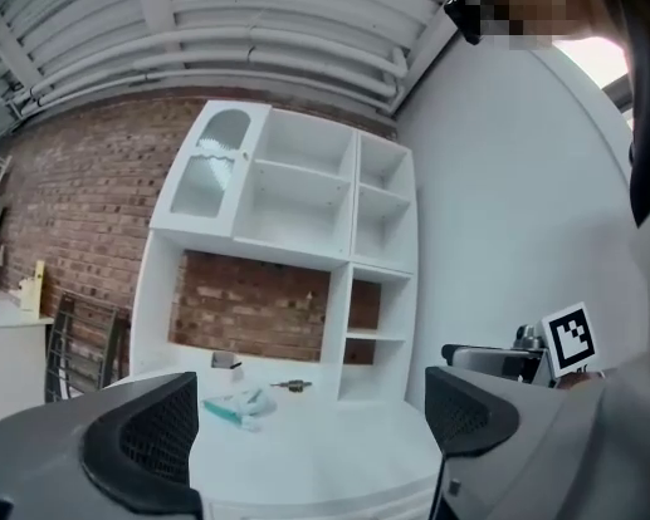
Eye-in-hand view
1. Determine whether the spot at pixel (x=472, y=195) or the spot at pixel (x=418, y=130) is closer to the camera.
That's the spot at pixel (x=472, y=195).
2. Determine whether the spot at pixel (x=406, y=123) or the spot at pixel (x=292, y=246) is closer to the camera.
That's the spot at pixel (x=292, y=246).
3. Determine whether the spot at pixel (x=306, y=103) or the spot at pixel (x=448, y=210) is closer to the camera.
That's the spot at pixel (x=448, y=210).
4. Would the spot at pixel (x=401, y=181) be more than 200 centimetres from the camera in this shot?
no
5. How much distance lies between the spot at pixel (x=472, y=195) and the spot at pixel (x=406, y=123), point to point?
I get 95.5 centimetres.
